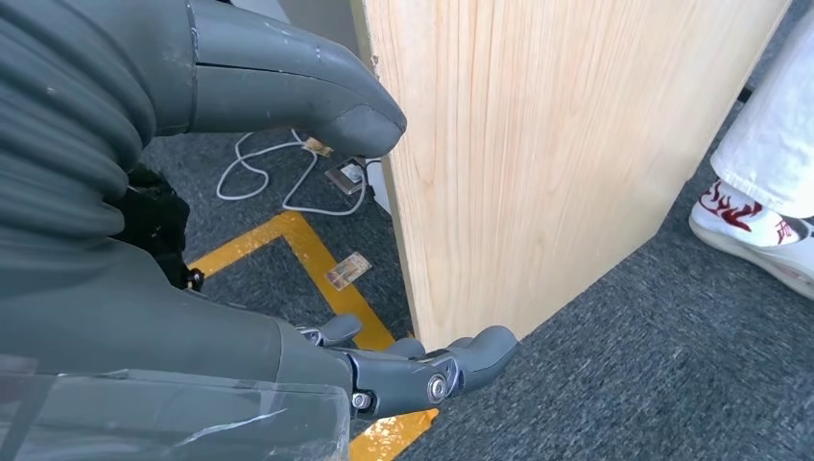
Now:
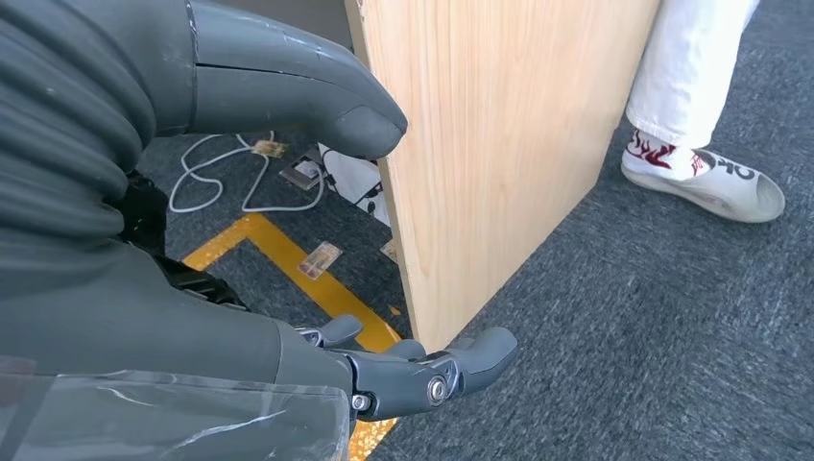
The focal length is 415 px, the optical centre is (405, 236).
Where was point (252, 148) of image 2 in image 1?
[304, 143]
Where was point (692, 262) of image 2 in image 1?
[756, 345]
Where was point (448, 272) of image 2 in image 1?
[467, 321]
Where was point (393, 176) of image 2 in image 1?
[406, 234]
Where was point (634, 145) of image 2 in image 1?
[709, 198]
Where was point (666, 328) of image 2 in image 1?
[710, 417]
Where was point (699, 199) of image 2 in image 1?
[778, 271]
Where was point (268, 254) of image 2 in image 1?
[299, 255]
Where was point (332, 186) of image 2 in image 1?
[372, 197]
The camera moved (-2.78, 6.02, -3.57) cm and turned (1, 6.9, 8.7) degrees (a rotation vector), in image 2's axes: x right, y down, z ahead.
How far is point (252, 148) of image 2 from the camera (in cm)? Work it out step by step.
Same point in image 1: (304, 143)
Lens distortion: small
With the camera's turn undone = (304, 143) rotated by (-1, -6.9, -8.7) degrees = (237, 168)
Disparity in y = 168 − 148 = 20 px
Pixels from centre = 168 − 236 = -68 px
Depth = (focal length × move down − pixels from centre × move ahead) / disparity = (415 × 6.02 − (-68) × (-3.57)) / 20 = (2498.3 − 242.76) / 20 = 2255.54 / 20 = 112.8 cm
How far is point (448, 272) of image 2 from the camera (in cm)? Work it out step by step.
Same point in image 1: (467, 321)
Lens distortion: small
With the camera's turn undone = (467, 321) rotated by (-1, -6.9, -8.7) degrees = (429, 321)
Disparity in y = 321 − 272 = 49 px
Pixels from centre = 321 − 236 = 85 px
Depth = (focal length × move down − pixels from centre × move ahead) / disparity = (415 × 6.02 − 85 × (-3.57)) / 49 = (2498.3 − (-303.45)) / 49 = 2801.75 / 49 = 57.2 cm
